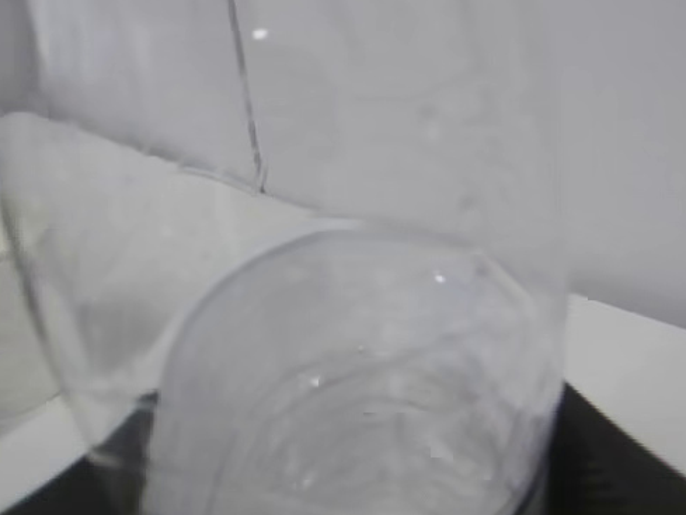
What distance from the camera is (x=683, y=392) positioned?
309mm

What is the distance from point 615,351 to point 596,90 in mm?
128

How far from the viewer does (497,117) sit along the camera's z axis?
36.7cm

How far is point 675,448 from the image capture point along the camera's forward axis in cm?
28.3

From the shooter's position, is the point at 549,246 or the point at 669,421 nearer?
the point at 669,421

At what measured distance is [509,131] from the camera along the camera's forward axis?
367mm

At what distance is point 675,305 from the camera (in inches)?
14.08

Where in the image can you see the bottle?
[337,406]

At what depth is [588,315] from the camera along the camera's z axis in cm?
36.6

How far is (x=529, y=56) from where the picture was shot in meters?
0.344

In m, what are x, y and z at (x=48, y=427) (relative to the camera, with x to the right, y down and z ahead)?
(-0.140, 0.081, 0.336)

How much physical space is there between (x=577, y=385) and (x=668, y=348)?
5.5 centimetres

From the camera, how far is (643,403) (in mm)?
306

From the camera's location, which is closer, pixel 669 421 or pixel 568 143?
pixel 669 421

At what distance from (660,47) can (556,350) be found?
150mm

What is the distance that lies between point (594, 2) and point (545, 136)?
7.2 cm

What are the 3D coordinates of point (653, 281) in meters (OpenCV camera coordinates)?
(0.163, 0.013, 0.358)
